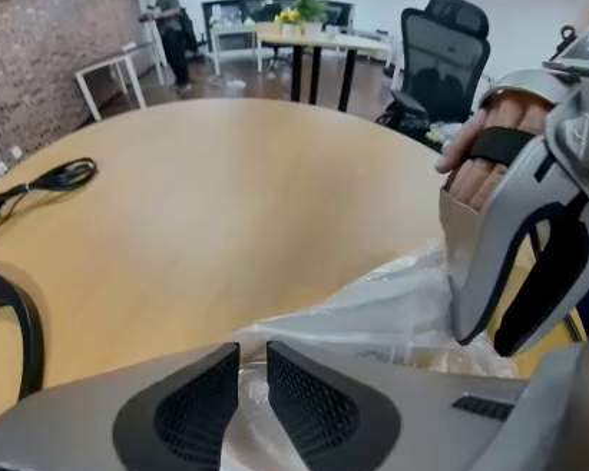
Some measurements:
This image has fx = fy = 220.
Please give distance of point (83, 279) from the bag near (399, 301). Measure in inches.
9.2
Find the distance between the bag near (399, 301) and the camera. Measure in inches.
5.7
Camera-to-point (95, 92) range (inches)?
74.2
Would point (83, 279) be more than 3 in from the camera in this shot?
Yep.
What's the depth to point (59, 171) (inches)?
6.6
